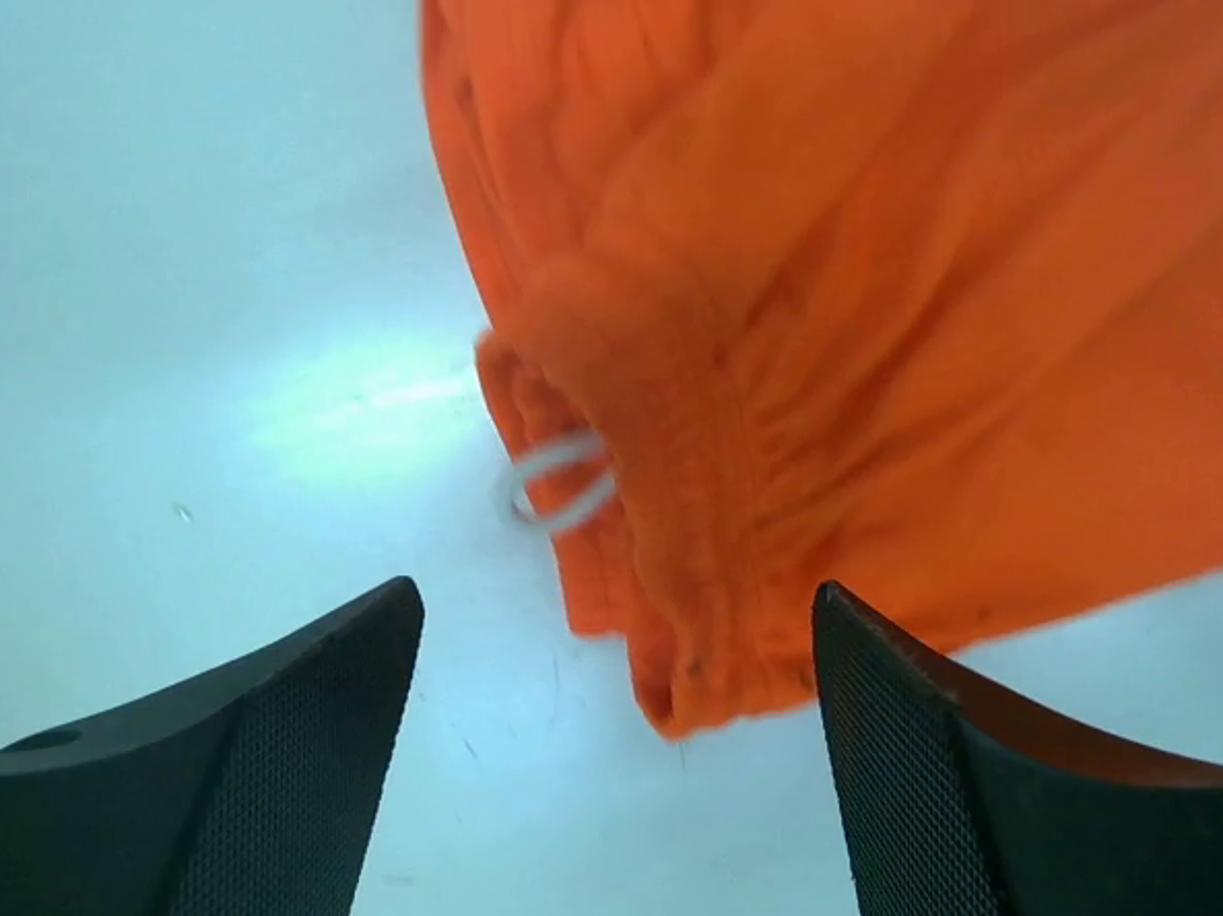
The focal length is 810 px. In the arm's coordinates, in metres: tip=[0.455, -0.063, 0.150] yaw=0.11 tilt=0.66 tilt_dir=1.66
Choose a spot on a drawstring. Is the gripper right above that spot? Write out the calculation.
Drawstring: at (576, 448)
Spot straight below the gripper: (618, 488)
Error right in the picture ~ -0.014 m
Error up in the picture ~ 0.008 m
Picture right, in the arm's axes = (cos(yaw), sin(yaw)) = (cos(0.11), sin(0.11)) = (0.994, 0.110)
Picture up, in the arm's axes = (-sin(yaw), cos(yaw)) = (-0.110, 0.994)
Move = error right * picture right + error up * picture up = -0.014 * (0.994, 0.110) + 0.008 * (-0.110, 0.994) = (-0.015, 0.006) m
Target = tip + move = (0.455, -0.063) + (-0.015, 0.006) = (0.440, -0.057) m
Distance to move = sqrt((-0.015)**2 + 0.006**2) = 0.016 m
Lined up (within 0.02 m)? 0.016 < 0.02, so yes
